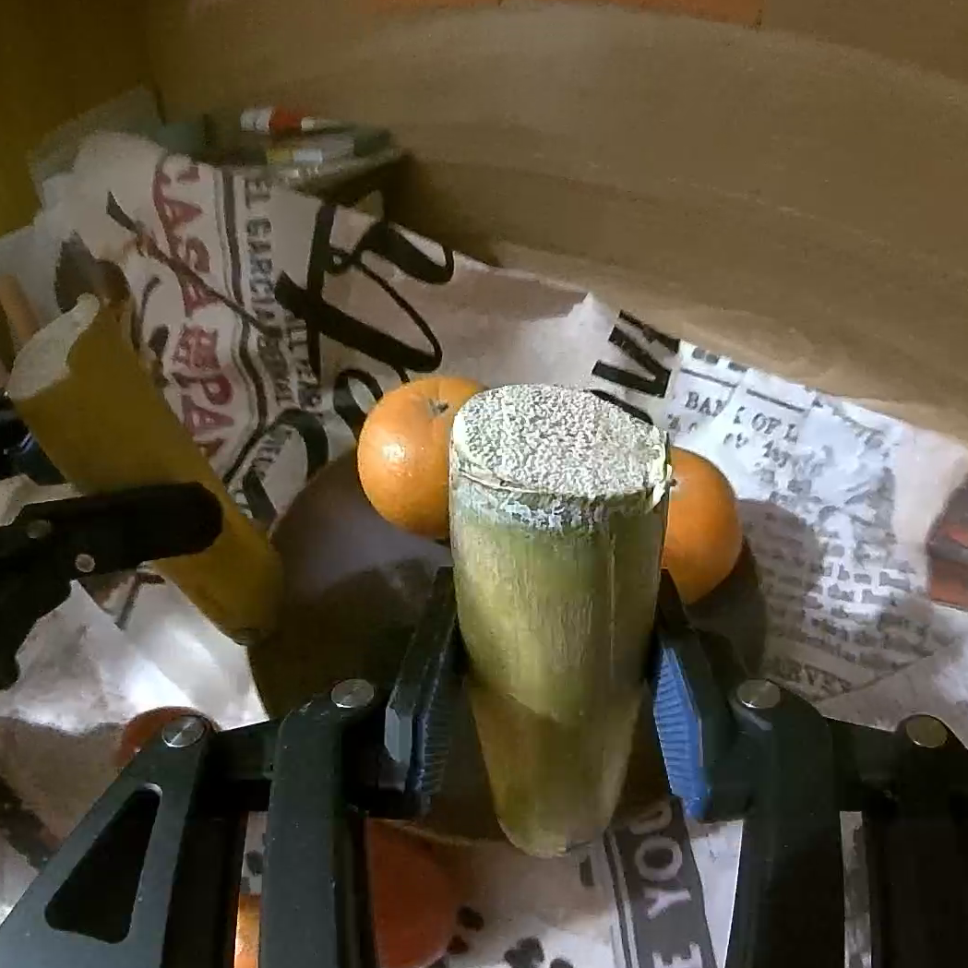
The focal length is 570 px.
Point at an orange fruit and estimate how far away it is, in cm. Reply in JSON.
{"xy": [408, 430], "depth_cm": 20.7}
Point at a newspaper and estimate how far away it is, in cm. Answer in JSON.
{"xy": [926, 576], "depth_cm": 22.4}
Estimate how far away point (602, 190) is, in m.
0.256
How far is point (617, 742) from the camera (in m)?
0.101
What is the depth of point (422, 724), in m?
0.074
